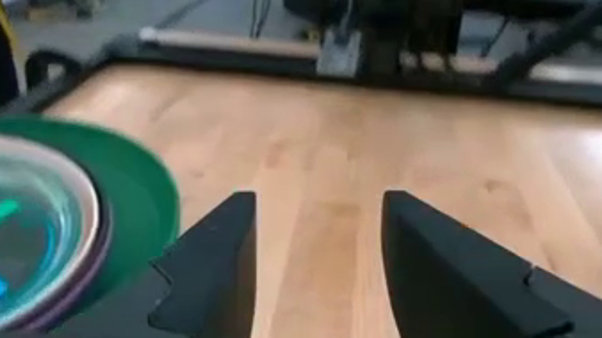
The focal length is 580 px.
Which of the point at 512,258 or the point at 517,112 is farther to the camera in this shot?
the point at 517,112

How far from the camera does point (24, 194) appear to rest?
0.361 m

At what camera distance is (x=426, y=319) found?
0.087 m

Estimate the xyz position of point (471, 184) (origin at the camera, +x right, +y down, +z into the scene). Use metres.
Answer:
(0.154, 0.013, 0.538)

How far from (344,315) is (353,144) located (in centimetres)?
25.5

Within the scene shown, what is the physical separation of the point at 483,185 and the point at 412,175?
6.4cm

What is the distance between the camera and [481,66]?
789mm

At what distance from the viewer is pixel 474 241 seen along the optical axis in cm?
8.6

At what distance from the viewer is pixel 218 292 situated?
6.8 centimetres

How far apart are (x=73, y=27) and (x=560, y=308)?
418.8 cm

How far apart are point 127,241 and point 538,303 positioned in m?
0.314

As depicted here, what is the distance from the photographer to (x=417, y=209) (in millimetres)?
100

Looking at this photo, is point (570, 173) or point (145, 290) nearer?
point (145, 290)

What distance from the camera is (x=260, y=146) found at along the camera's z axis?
577 millimetres

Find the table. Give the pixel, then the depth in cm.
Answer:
(458, 193), 51.9 cm

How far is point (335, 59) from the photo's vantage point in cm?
76.3

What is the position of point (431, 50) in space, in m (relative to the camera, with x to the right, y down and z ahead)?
(0.173, -0.158, 0.769)
